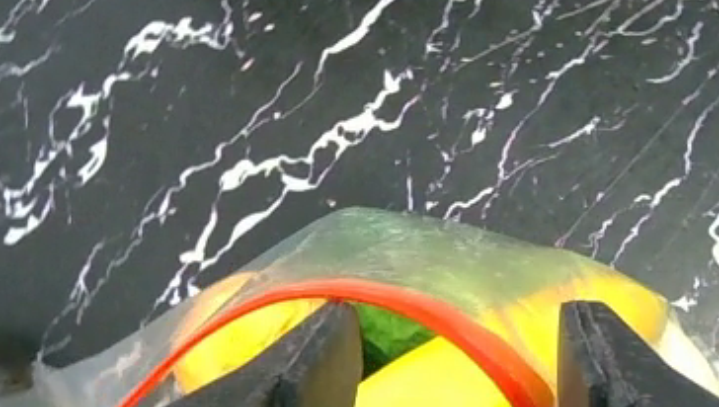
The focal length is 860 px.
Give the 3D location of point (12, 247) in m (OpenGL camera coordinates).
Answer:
(-0.186, -0.025, -0.506)

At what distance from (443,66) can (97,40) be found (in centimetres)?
21.0

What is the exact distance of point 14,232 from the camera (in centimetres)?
50.8

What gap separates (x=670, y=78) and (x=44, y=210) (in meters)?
0.34

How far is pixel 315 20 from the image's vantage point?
18.85 inches

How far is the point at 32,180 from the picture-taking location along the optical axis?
0.51 metres

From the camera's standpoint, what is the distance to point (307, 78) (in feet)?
1.54

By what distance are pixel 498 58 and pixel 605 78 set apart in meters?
0.06

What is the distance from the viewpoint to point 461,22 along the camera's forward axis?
447 millimetres

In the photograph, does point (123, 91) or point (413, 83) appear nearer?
point (413, 83)

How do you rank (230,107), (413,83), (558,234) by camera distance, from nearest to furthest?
(558,234)
(413,83)
(230,107)

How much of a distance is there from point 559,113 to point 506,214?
5.7cm

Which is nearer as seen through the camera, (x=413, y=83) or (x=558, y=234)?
(x=558, y=234)

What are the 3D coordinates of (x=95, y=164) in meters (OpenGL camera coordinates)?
(-0.142, 0.021, -0.503)

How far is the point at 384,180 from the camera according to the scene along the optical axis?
1.439 feet

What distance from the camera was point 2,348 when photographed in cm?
23.4

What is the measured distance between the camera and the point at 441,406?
9.78 inches

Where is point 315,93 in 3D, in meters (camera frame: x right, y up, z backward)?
(-0.021, 0.058, -0.466)

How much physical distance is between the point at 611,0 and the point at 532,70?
5.4cm

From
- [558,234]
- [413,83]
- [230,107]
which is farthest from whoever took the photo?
[230,107]

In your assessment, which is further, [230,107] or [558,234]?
[230,107]

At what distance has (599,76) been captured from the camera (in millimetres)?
413

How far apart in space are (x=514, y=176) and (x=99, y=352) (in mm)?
233
